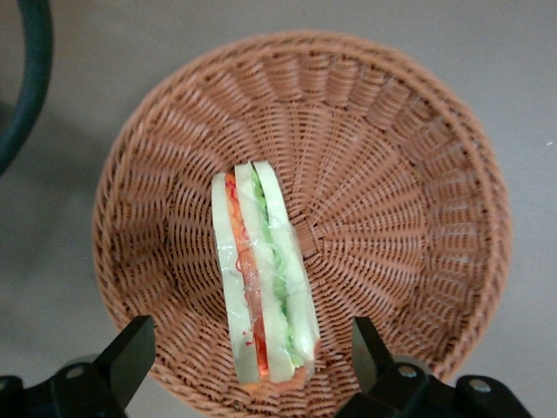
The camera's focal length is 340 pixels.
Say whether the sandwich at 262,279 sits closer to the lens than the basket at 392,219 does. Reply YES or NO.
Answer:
YES
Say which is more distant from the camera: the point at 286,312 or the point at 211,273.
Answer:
point at 211,273
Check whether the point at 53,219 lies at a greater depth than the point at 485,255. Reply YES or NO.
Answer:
YES
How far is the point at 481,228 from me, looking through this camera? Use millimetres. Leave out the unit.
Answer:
239
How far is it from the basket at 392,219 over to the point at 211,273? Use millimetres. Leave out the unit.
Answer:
155
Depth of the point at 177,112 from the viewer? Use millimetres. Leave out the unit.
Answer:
238
